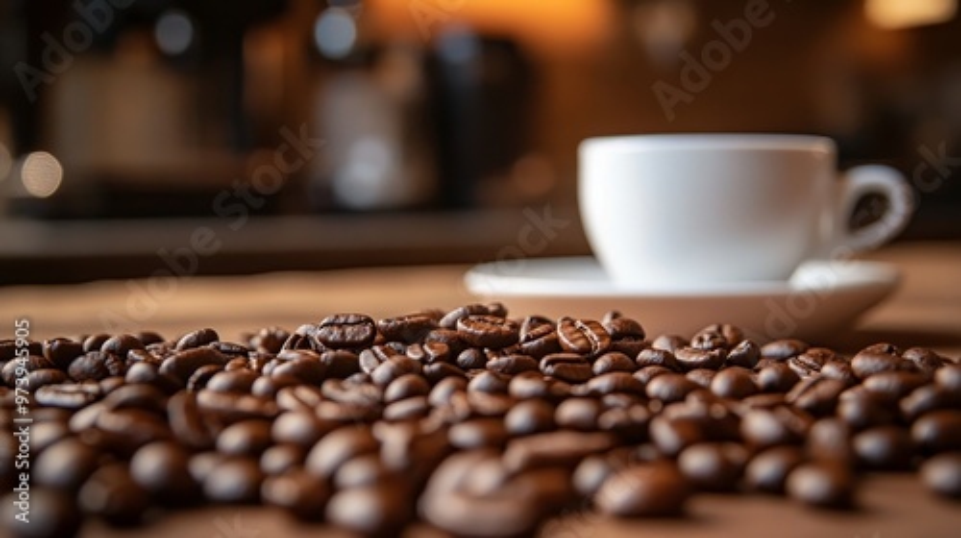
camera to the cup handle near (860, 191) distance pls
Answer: Approximately 52.8 cm.
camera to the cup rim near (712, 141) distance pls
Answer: Approximately 48.3 cm.
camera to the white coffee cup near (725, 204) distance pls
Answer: Approximately 47.9 cm.
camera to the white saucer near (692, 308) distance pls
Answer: Approximately 41.9 cm.
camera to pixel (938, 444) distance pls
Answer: Approximately 31.6 cm.
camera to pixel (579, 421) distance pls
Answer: Approximately 31.9 cm.
